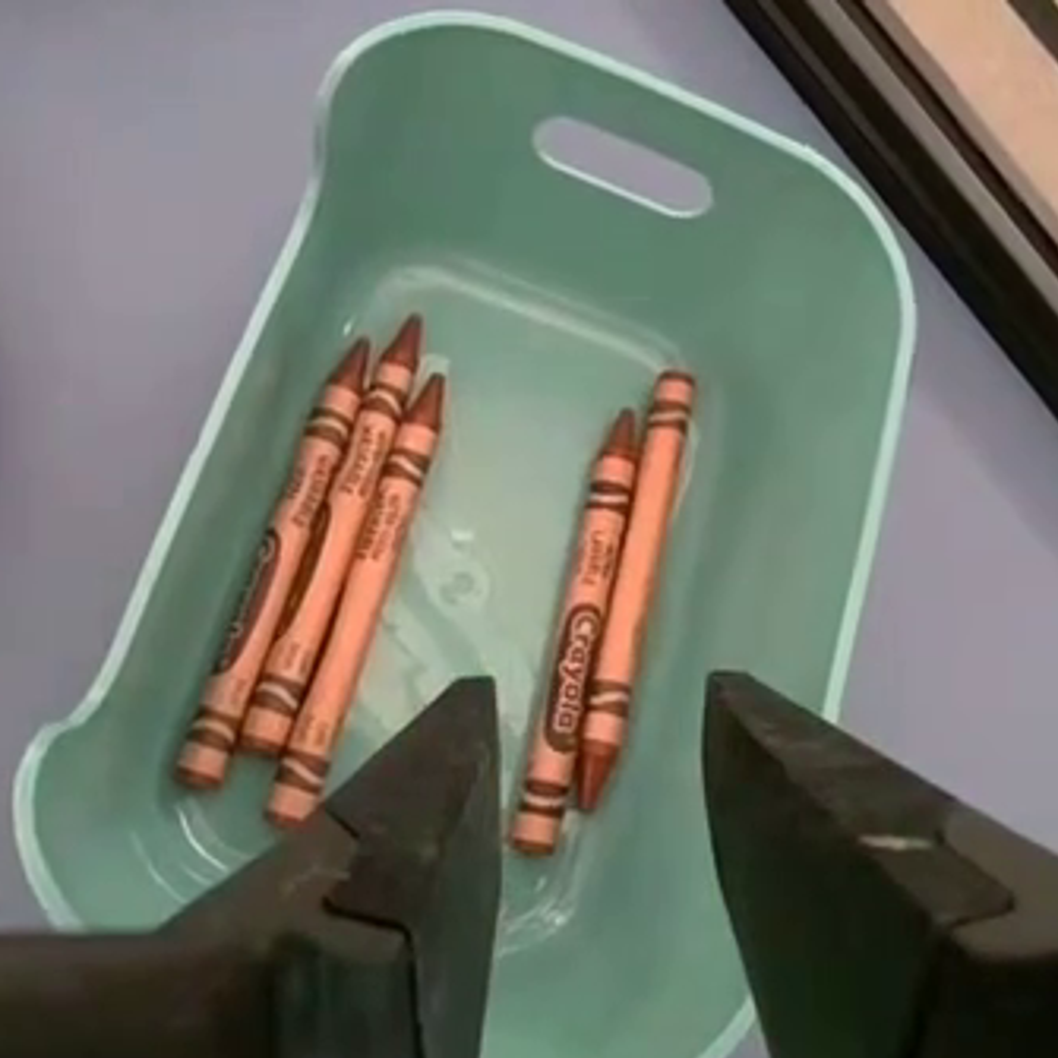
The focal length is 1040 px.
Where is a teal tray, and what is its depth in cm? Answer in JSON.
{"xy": [598, 266], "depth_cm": 21.0}
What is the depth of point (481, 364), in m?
0.214
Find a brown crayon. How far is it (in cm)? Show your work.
Pixel: (611, 484)
Opposite edges: (531, 854), (626, 413)
Span in the image = √((626 − 531)² + (854 − 413)²) = 451 px
Physical span ≈ 9.0 cm
Depth = focal length × physical span ÷ span in the image = 1040 × 9.0 ÷ 451 = 20.8 cm
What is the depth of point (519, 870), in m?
0.190
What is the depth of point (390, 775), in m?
0.082
